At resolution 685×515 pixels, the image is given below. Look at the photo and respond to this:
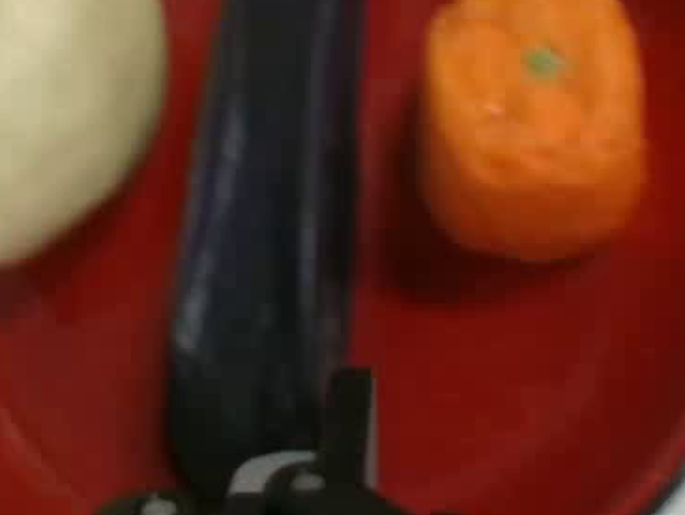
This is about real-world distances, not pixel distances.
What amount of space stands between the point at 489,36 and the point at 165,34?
0.092 metres

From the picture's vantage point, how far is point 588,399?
267 mm

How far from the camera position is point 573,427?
0.873ft

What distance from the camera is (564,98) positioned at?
232mm

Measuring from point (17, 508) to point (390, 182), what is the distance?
0.118 m

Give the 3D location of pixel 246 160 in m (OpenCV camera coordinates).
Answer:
(-0.021, -0.022, 0.254)

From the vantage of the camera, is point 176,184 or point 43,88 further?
point 176,184

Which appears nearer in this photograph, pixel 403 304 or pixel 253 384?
pixel 253 384

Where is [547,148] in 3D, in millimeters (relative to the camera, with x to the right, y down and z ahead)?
(42, -22, 231)

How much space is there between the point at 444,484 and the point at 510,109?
0.093 meters

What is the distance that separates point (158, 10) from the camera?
283 mm

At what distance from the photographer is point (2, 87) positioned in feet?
0.818

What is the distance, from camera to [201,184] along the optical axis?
10.06 inches

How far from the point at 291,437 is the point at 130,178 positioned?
0.099m

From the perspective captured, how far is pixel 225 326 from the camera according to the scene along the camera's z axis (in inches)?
9.69

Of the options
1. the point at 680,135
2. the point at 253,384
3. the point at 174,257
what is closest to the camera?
the point at 253,384

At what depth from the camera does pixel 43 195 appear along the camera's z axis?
0.865 ft

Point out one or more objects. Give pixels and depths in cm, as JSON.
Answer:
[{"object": "aubergine", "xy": [272, 163], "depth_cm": 25.3}, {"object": "orange block", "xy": [534, 117], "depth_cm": 23.2}]
